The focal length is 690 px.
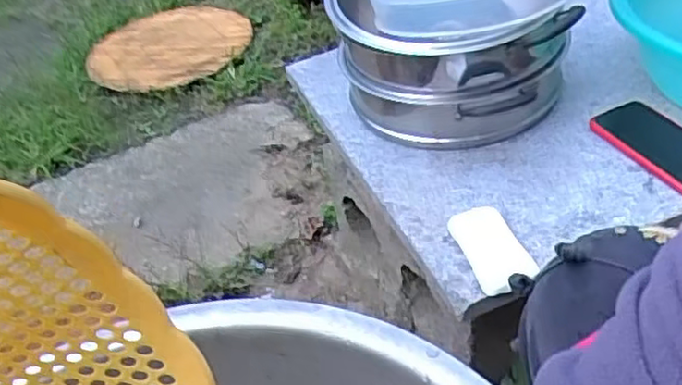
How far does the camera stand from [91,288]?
43.3 cm

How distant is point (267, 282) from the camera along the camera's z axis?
3.738ft

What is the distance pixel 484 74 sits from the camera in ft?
2.653

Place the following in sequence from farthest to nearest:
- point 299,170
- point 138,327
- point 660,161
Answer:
point 299,170 > point 660,161 > point 138,327

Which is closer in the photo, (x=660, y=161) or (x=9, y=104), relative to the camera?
(x=660, y=161)

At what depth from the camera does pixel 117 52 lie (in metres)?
1.897

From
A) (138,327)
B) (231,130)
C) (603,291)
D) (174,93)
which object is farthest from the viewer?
(174,93)

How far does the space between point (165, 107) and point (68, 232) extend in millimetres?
1283

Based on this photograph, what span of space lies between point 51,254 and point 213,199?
0.935 meters

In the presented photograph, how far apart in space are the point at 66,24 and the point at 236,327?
1.892 m

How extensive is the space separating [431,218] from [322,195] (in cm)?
50.2

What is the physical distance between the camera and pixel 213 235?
4.047ft

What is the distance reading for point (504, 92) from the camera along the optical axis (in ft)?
2.578

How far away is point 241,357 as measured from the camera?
60.2 centimetres

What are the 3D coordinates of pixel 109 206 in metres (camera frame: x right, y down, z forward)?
(-0.456, 0.028, 1.359)

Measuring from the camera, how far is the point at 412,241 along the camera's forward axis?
747 millimetres

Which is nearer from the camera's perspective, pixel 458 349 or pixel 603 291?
pixel 603 291

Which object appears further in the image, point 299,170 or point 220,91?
point 220,91

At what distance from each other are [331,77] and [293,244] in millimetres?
323

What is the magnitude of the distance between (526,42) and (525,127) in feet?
0.381

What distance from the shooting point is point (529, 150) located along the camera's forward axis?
32.17 inches

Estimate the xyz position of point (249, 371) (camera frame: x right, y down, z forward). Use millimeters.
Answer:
(-80, 157, 607)

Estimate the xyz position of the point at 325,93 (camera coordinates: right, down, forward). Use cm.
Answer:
(-2.2, -14.4, 100.3)
